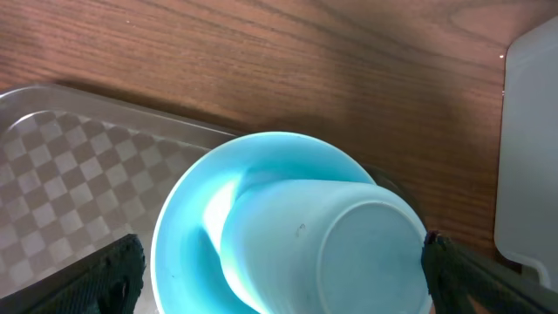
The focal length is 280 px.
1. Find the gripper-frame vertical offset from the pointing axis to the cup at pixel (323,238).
Up by 1.5 centimetres.
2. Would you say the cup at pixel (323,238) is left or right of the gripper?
Right.
